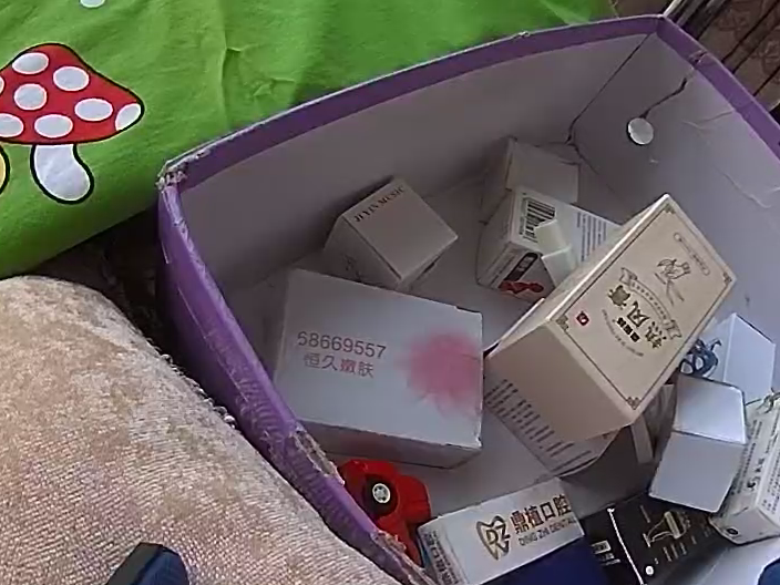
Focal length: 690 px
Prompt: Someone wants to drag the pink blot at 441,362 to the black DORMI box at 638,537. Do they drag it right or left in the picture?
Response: Right

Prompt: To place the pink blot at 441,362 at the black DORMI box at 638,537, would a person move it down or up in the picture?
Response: Down

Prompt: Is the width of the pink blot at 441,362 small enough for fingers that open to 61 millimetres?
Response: Yes

